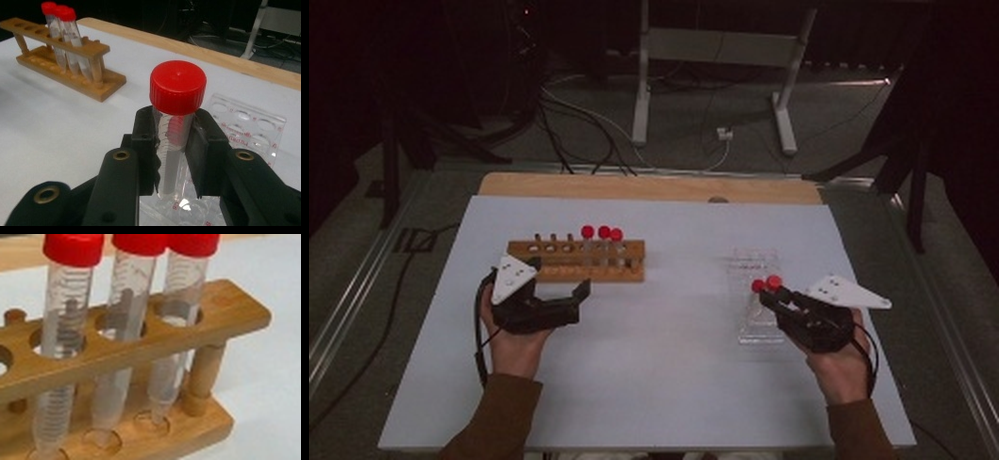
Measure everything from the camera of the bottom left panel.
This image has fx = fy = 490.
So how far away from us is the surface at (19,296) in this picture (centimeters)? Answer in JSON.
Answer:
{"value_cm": 36.8}
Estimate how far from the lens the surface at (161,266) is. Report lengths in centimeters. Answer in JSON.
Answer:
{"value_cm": 43.8}
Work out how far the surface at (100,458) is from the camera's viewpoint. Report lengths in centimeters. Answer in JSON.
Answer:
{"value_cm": 23.9}
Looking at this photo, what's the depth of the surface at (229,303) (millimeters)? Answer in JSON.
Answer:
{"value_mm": 240}
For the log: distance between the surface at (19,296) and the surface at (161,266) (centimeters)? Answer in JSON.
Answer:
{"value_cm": 13.4}
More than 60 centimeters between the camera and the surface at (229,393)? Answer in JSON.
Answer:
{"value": false}
